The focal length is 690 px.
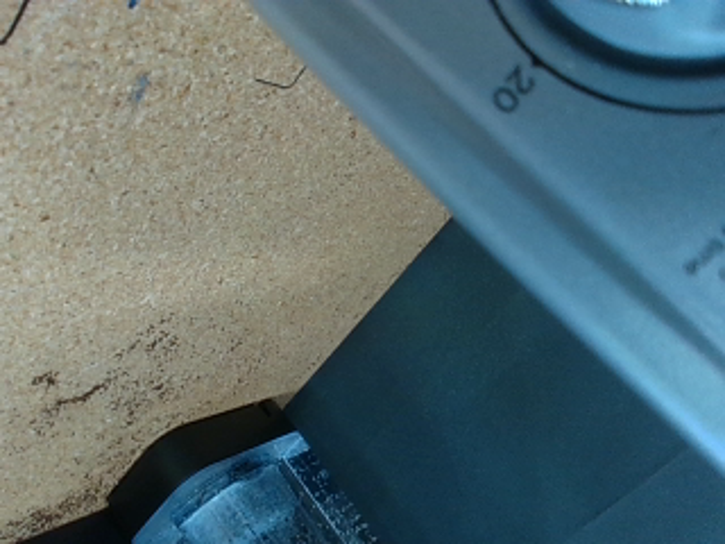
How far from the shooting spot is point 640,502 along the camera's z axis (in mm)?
401

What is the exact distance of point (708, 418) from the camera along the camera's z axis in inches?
2.54

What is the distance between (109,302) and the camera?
0.27m

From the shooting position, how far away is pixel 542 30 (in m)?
0.07

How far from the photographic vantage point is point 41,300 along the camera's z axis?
236 millimetres

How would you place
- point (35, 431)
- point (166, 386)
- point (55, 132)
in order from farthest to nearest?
point (166, 386), point (35, 431), point (55, 132)

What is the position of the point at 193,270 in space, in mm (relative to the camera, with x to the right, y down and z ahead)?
(-75, 1, 288)

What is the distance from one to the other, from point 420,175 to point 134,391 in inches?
11.63

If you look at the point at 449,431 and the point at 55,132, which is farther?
the point at 449,431

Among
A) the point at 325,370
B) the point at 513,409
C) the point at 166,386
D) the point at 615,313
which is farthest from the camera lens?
the point at 325,370

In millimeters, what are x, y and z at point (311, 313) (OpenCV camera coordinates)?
(-37, 27, 417)

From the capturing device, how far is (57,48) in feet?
0.55

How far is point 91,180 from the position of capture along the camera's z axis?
0.686 feet

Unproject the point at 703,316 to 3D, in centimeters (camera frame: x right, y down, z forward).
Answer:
(3.0, 0.4, 6.3)

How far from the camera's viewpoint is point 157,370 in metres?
0.34

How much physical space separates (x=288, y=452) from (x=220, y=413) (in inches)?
2.50

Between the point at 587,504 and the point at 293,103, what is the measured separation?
0.30m

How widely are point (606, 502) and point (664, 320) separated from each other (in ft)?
1.27

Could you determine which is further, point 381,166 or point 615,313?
point 381,166

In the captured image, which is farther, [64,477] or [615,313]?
[64,477]

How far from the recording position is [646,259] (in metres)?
0.06

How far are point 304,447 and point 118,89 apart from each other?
0.35 meters
